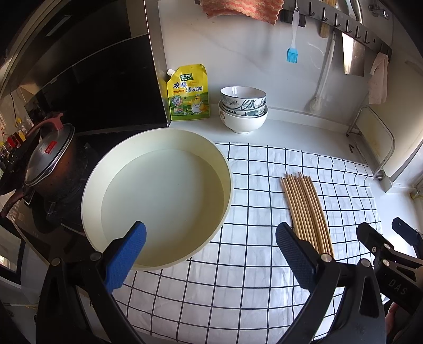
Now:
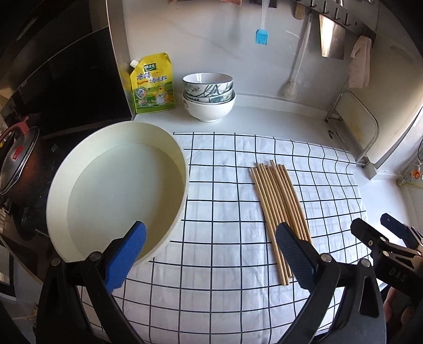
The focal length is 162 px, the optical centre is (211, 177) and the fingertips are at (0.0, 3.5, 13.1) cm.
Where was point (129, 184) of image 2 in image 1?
[169, 188]
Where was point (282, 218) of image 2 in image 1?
[308, 224]
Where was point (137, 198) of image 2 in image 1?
[177, 201]
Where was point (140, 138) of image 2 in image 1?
[180, 144]
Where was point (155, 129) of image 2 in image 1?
[197, 137]
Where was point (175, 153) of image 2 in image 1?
[215, 161]
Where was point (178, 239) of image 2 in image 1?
[216, 240]
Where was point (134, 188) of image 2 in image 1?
[174, 191]
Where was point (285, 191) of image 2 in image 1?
[311, 201]
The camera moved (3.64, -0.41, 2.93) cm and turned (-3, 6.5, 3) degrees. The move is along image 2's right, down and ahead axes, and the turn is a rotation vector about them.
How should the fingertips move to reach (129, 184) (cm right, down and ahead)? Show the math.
Same point in image 1: (169, 188)
Lens distortion: too large to triangulate
Depth by eye ≈ 27.6 cm
Right of the camera ≈ -15.3 cm
Down from the camera ≈ 1.4 cm
Offset = (right, down, depth) - fingertips = (-15.3, 1.4, 27.6) - (0.0, 3.5, 13.1) = (-15.3, -2.1, 14.5) cm
Would closing now pinch that exact spot? no
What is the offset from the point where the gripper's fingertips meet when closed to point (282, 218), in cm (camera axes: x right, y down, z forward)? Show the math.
Same point in image 1: (308, 224)
Lens distortion: too large to triangulate
Depth by eye ≈ 27.2 cm
Right of the camera ≈ 13.1 cm
Down from the camera ≈ 7.5 cm
Offset = (right, down, depth) - fingertips = (13.1, 7.5, 27.2) - (0.0, 3.5, 13.1) = (13.1, 4.0, 14.1) cm
Would closing now pinch that exact spot? no
